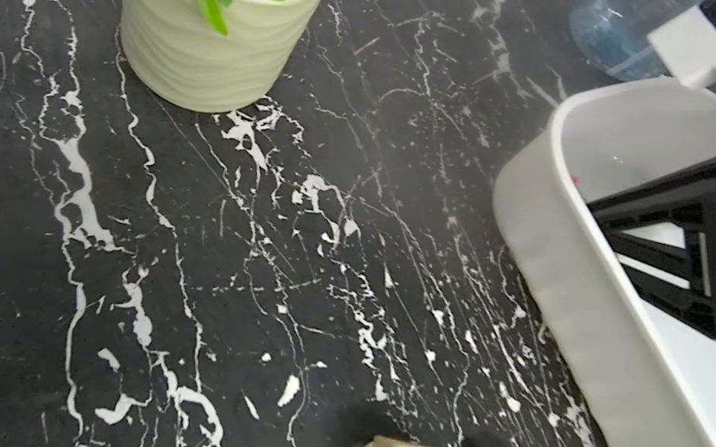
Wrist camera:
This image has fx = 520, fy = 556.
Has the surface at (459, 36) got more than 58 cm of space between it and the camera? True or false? false
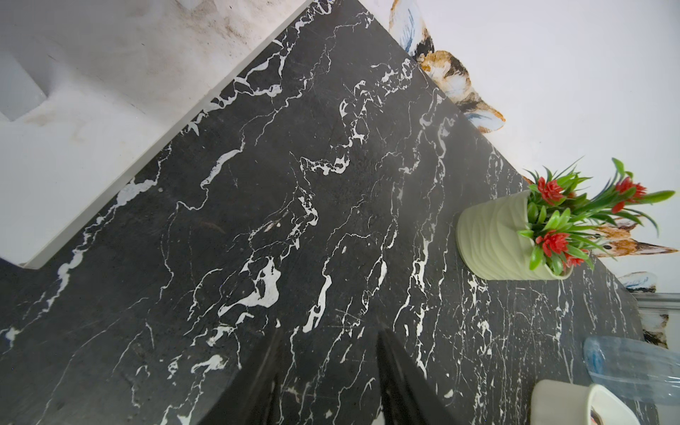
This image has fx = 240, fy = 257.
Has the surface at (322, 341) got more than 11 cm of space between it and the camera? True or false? true
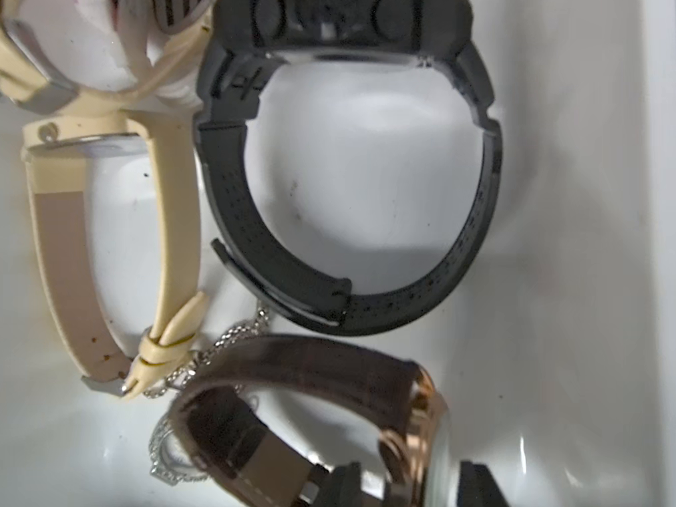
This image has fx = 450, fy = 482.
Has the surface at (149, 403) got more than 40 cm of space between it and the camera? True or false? false
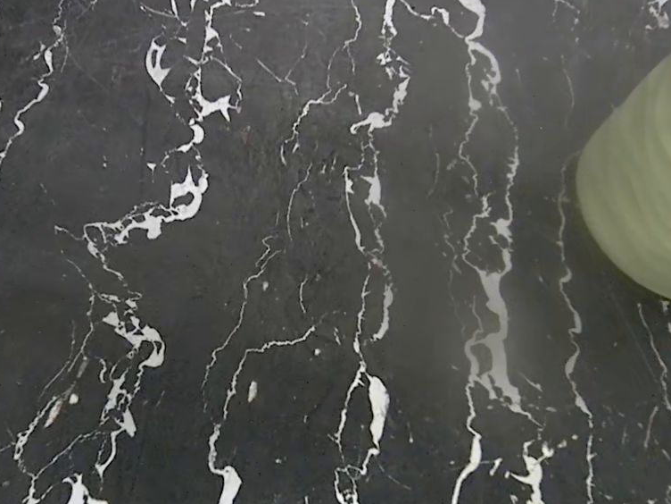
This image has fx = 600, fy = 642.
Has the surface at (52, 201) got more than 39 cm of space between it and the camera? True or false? false
